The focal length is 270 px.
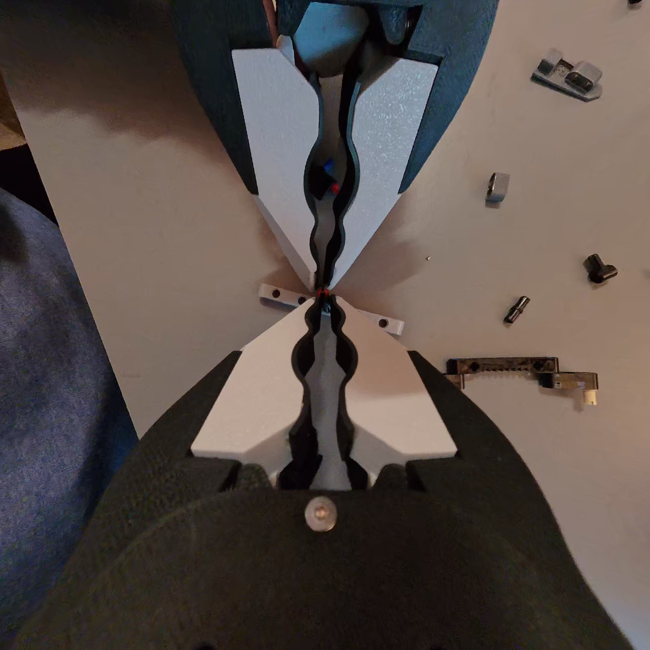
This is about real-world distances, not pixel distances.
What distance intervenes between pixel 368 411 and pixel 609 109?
22.4 centimetres

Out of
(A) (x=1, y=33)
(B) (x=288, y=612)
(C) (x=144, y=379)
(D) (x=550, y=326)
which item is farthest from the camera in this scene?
(A) (x=1, y=33)

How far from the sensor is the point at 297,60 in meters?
0.099

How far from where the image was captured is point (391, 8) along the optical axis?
0.251 ft

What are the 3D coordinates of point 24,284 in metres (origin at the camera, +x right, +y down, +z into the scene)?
(-0.194, -0.026, 0.177)

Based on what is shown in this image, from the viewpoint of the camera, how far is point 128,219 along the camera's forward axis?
180 mm

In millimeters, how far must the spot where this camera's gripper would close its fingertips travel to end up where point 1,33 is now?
305

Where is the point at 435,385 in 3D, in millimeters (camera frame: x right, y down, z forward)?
(33, 18, 81)

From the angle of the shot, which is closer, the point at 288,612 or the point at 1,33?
the point at 288,612

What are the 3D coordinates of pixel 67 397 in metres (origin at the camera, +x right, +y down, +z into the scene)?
(-0.159, 0.045, 0.169)

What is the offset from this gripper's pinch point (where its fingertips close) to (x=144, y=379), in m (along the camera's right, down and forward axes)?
(-0.115, 0.049, 0.021)

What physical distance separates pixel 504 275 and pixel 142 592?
187mm

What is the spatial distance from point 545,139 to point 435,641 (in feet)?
0.731

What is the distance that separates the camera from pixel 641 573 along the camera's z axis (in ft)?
0.464

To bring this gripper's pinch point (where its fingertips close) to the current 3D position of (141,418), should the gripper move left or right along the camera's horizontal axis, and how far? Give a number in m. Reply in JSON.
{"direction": "left", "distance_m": 0.117}

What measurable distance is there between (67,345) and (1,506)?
9.0 centimetres

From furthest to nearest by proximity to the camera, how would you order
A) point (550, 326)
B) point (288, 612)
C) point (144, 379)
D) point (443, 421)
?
1. point (144, 379)
2. point (550, 326)
3. point (443, 421)
4. point (288, 612)

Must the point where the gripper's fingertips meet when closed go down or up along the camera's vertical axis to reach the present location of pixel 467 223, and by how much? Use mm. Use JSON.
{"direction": "up", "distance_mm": 44}

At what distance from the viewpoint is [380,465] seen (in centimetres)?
6.9

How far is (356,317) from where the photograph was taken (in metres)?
0.113

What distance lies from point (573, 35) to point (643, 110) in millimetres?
59

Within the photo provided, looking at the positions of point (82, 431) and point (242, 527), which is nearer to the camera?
point (242, 527)

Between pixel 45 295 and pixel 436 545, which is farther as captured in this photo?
pixel 45 295

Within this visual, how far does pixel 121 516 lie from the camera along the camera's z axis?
0.171 feet

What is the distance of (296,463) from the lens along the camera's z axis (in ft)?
0.527

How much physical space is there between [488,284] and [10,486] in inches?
10.76

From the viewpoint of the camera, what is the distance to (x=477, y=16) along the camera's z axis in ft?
0.258
